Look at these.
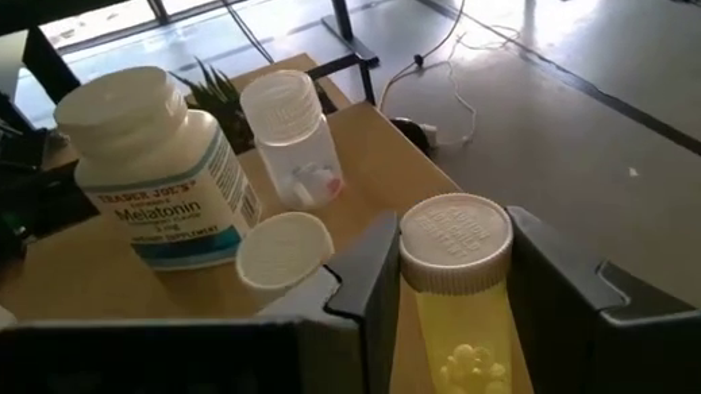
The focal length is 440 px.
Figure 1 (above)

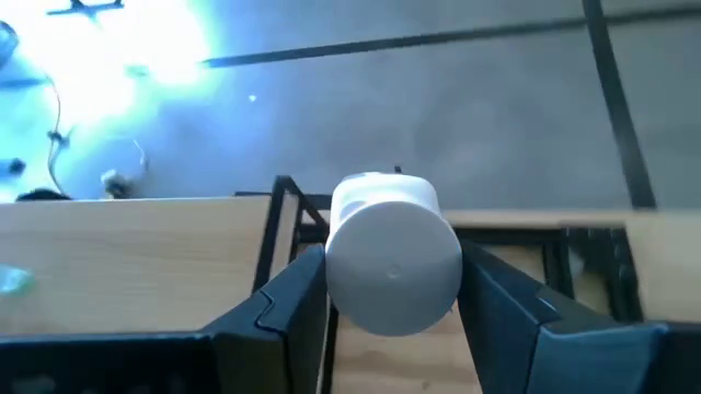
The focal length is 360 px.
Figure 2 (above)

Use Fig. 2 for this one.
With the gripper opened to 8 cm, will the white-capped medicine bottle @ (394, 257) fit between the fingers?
Yes.
